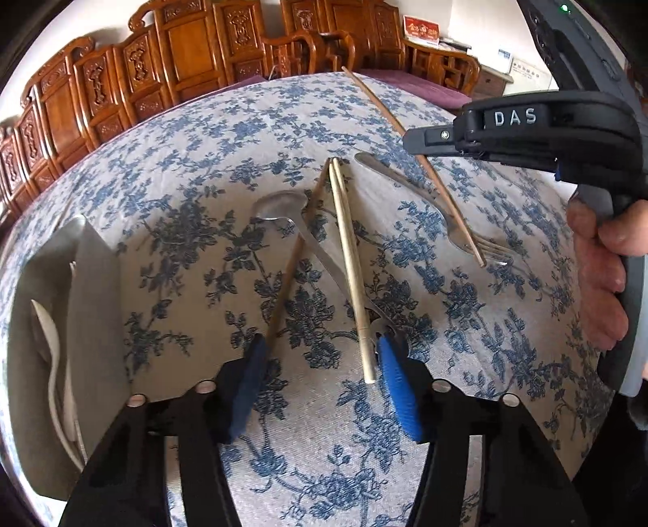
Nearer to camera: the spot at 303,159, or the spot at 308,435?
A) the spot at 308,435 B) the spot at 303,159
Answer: A) the spot at 308,435
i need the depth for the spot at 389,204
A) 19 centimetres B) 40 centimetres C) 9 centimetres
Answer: A) 19 centimetres
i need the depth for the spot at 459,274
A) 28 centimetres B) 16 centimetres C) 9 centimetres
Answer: B) 16 centimetres
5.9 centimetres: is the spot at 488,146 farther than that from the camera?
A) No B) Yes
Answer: B) Yes
